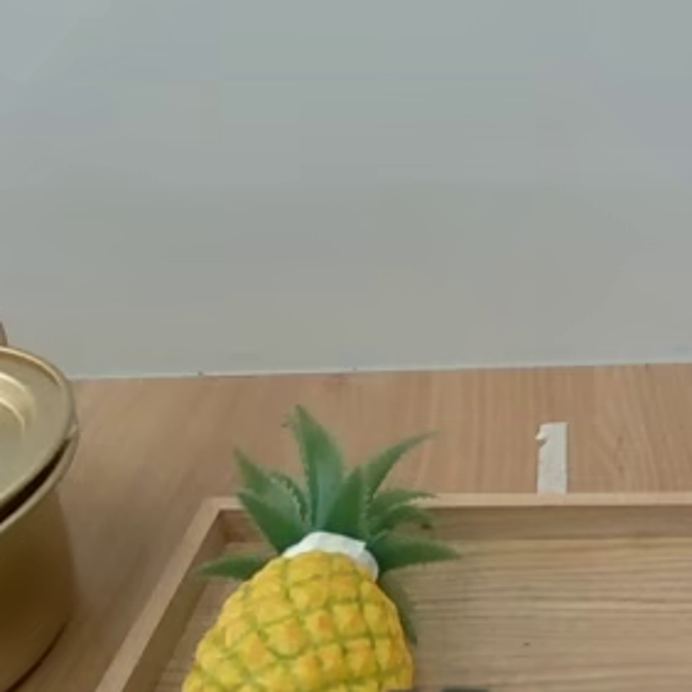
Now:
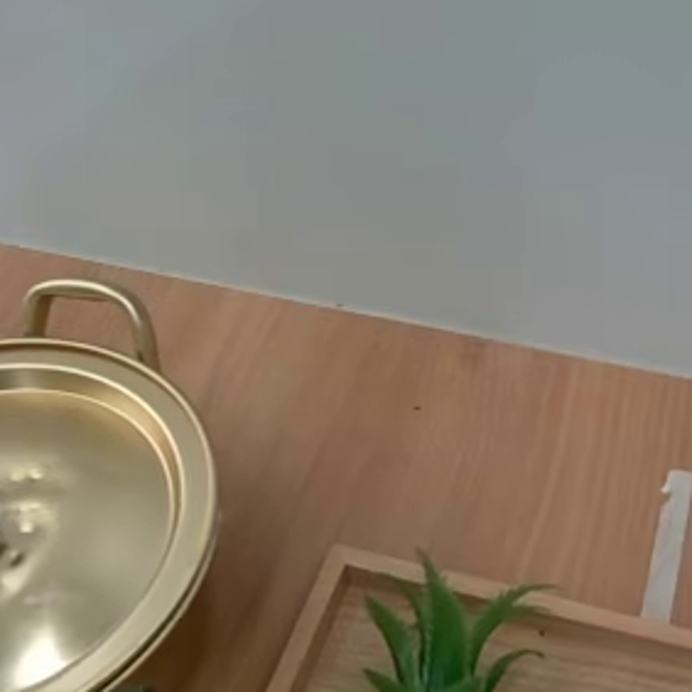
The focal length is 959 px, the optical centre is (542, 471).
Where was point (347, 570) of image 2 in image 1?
[222, 515]
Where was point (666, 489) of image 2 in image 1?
[540, 437]
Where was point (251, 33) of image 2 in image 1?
[89, 93]
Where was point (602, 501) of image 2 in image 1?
[480, 455]
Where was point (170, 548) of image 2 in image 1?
[23, 448]
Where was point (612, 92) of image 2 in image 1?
[412, 78]
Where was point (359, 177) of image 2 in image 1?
[203, 221]
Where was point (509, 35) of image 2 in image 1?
[315, 43]
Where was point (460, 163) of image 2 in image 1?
[292, 183]
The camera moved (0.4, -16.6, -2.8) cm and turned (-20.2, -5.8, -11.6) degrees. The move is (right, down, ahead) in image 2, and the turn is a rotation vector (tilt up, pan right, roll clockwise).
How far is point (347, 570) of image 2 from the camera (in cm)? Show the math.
In image 1: (222, 515)
Lens distortion: small
Without the rotation = (222, 515) rotated by (20.2, 5.8, 11.6) degrees = (344, 114)
Disparity in y = 114 − 570 = -456 px
Pixels from centre = 114 − 471 = -357 px
Depth = (focal length × move down − pixels from centre × move ahead) ÷ disparity = (959 × (-16.6) − (-357) × (-2.8)) ÷ (-456) = (-15919.4 − 999.6) ÷ (-456) = -16919 ÷ (-456) = 37.1 cm
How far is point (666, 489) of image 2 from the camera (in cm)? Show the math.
In image 1: (540, 437)
Lens distortion: small
Without the rotation = (540, 437) rotated by (20.2, 5.8, 11.6) degrees = (685, 91)
Disparity in y = 91 − 489 = -398 px
Pixels from centre = 91 − 471 = -380 px
Depth = (focal length × move down − pixels from centre × move ahead) ÷ disparity = (959 × (-16.6) − (-380) × (-2.8)) ÷ (-398) = (-15919.4 − 1064) ÷ (-398) = -16983.4 ÷ (-398) = 42.7 cm
